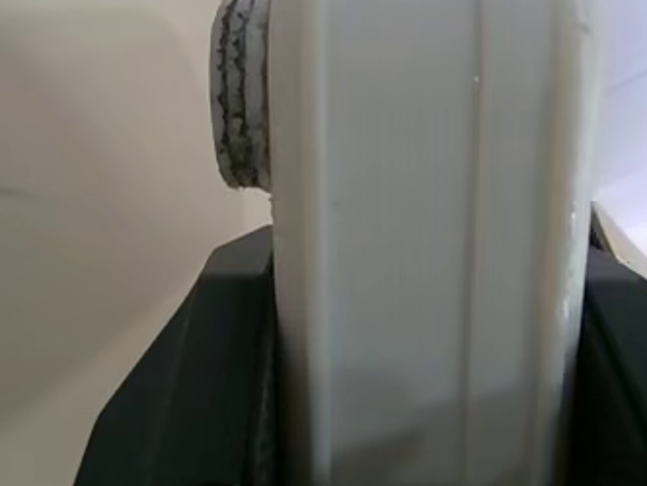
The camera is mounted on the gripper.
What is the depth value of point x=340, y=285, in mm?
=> The depth is 65 mm.
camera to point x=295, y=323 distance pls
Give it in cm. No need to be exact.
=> I'd say 7 cm.
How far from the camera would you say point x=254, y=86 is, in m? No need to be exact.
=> Close to 0.07 m.
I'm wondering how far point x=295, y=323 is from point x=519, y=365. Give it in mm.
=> roughly 19 mm
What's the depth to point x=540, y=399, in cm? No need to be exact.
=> That's 7 cm.
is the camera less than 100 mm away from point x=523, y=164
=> yes
